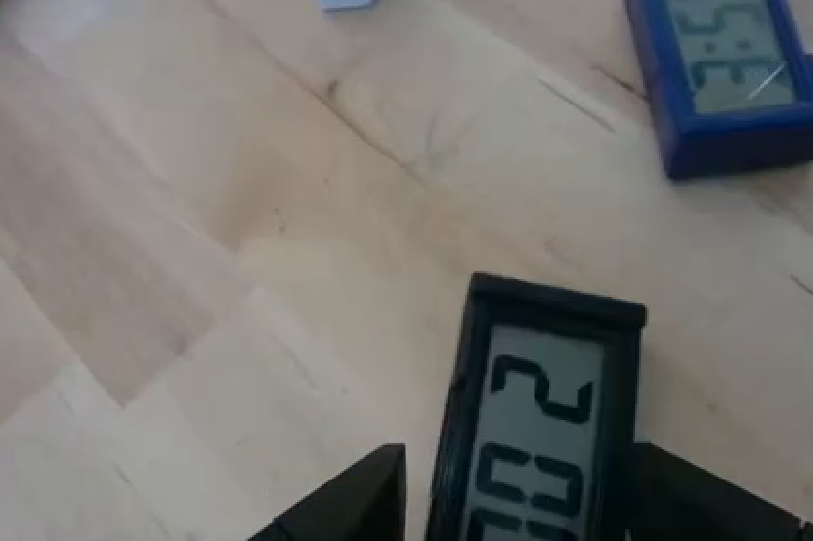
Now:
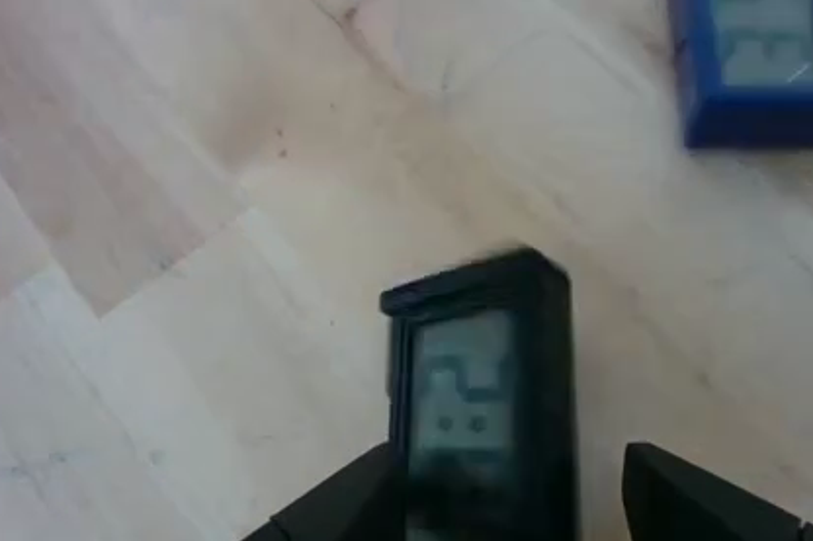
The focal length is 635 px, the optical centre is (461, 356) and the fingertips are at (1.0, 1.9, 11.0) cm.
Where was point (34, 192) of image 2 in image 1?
[50, 293]
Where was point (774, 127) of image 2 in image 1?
[753, 150]
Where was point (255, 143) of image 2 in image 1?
[255, 223]
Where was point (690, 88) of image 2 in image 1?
[666, 122]
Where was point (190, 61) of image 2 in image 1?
[187, 152]
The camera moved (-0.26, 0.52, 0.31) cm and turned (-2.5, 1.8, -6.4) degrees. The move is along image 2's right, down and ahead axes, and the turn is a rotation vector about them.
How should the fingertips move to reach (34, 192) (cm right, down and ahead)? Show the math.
Match in image 1: (50, 293)
Lens distortion: small, but the point shifts too little to triangulate reliably
Depth by eye ≈ 15.0 cm
Right of the camera = (x − centre x) × depth ÷ focal length = (34 − 461) × 15.0 ÷ 635 = -10.1 cm
Down from the camera = (y − centre y) × depth ÷ focal length = (192 − 356) × 15.0 ÷ 635 = -3.9 cm
Offset = (right, down, depth) − fingertips = (-10.1, -3.9, 15.0) − (1.0, 1.9, 11.0) = (-11.1, -5.8, 4.0) cm
Would closing now pinch that exact spot? no
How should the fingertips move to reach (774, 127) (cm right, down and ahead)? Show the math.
Match in image 1: (753, 150)
Lens distortion: small
With the camera's turn undone = (753, 150) rotated by (2.5, -1.8, 6.4) degrees = (756, 155)
Parallax in y = 155 − 127 = 28 px
Pixels from centre = 155 − 356 = -201 px
Depth = (focal length × move down − pixels from centre × move ahead) ÷ parallax = (635 × 0.52 − (-201) × 0.31) ÷ 28 = (330.2 − (-62.31)) ÷ 28 = 392.51 ÷ 28 = 14.0 cm
Right of the camera = (x − centre x) × depth ÷ focal length = (774 − 461) × 14.0 ÷ 635 = 6.9 cm
Down from the camera = (y − centre y) × depth ÷ focal length = (127 − 356) × 14.0 ÷ 635 = -5.0 cm
Offset = (right, down, depth) − fingertips = (6.9, -5.0, 14.0) − (1.0, 1.9, 11.0) = (5.9, -6.9, 3.0) cm
Would closing now pinch that exact spot? no
